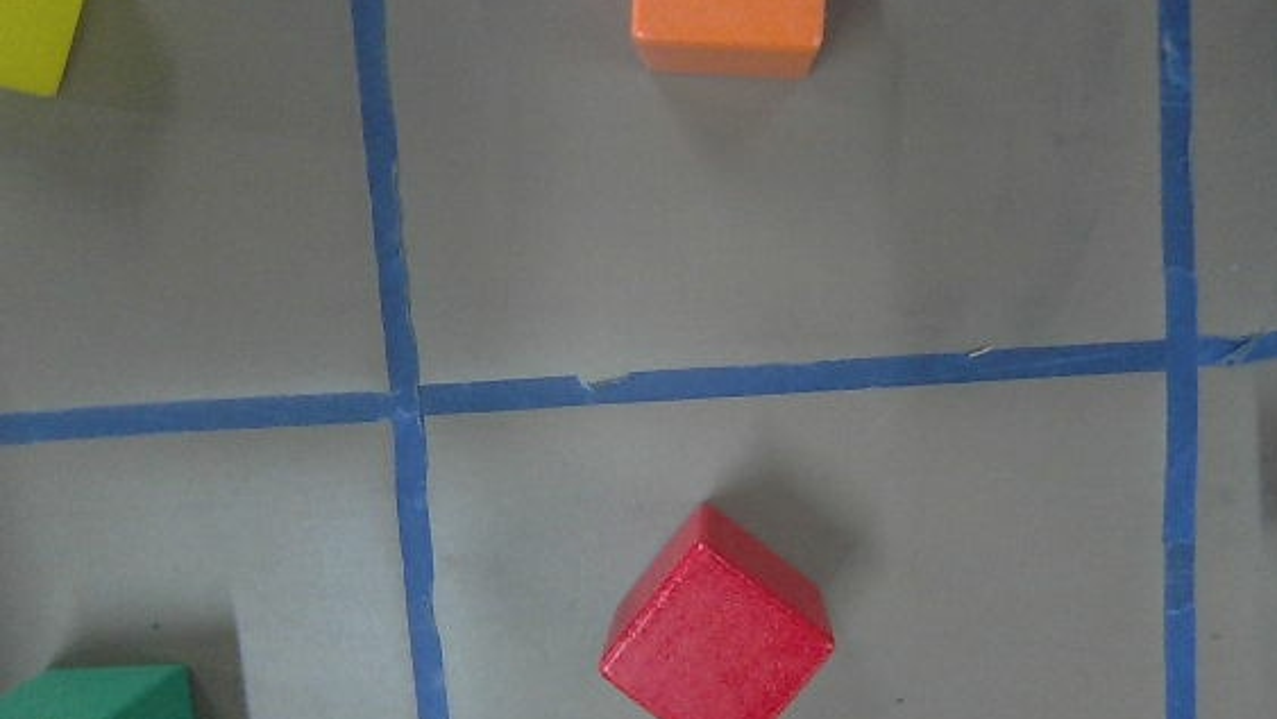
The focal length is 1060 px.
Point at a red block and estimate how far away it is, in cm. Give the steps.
Location: (717, 640)
Edge pixels: (657, 716), (780, 558)
Size in pixels = sqrt((780 - 657)**2 + (716 - 558)**2) = 200 px
True size ~ 6.0 cm
Depth = focal length * true size / size in pixels = 1060 * 6.0 / 200 = 31.8 cm
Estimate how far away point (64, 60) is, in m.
0.310
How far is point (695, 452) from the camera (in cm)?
33.4
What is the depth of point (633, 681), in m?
0.292
